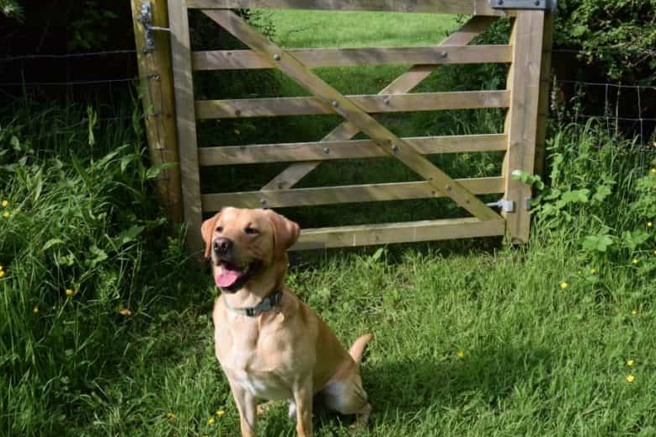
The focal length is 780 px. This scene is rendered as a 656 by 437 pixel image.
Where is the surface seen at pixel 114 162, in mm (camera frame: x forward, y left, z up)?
(4987, 1346, 354)

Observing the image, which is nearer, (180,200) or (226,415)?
(226,415)

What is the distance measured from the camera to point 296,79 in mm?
5080

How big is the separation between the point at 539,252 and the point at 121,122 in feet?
9.71

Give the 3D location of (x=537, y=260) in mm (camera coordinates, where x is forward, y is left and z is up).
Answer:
(5225, -1423, -285)

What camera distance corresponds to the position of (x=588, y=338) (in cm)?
452

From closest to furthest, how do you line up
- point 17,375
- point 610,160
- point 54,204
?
point 17,375, point 54,204, point 610,160

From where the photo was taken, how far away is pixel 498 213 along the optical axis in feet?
18.7

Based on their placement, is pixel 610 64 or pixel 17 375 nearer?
pixel 17 375

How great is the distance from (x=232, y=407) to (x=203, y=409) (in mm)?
149

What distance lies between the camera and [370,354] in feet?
14.9

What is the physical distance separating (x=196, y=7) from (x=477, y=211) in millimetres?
2361

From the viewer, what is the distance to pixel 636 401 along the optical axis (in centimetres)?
400

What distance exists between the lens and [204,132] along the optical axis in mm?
6369

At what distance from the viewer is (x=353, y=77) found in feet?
32.4

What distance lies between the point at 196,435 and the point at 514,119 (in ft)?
9.85

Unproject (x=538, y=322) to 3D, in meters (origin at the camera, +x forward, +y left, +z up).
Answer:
(4.68, -1.28, -0.63)

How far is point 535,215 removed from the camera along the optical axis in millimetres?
5636

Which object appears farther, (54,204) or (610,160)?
(610,160)

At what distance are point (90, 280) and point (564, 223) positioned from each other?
315cm

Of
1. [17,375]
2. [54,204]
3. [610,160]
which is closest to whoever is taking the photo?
[17,375]

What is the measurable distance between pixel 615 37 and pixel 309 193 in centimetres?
255

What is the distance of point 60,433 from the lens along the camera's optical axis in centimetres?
381
